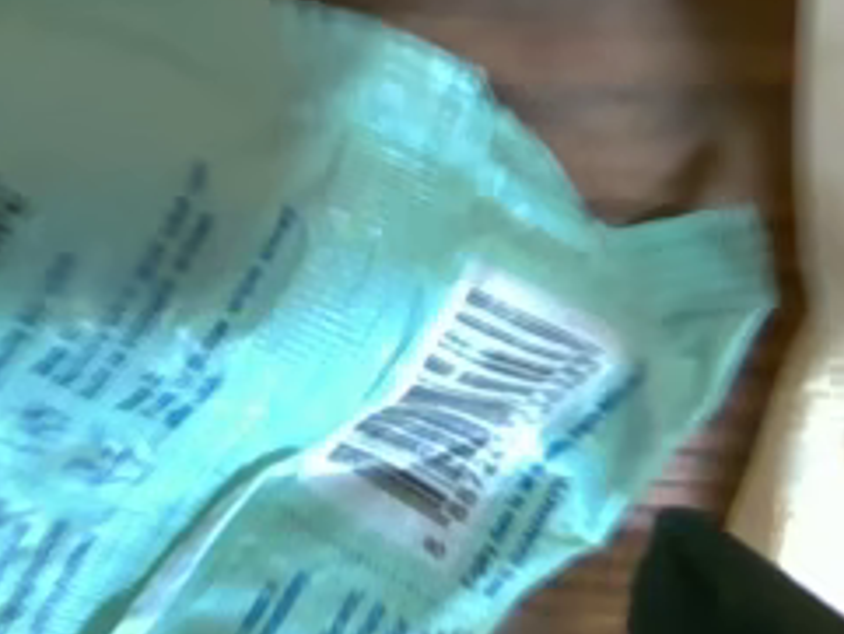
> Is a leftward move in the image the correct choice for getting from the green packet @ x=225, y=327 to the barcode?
no
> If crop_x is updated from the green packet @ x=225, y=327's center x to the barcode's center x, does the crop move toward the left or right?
right
